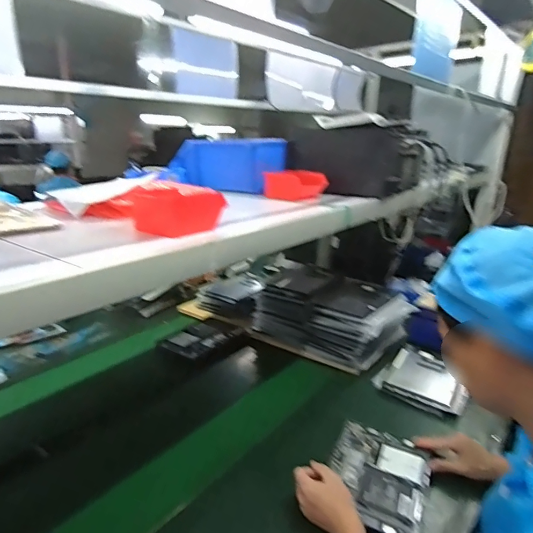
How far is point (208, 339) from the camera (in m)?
1.29
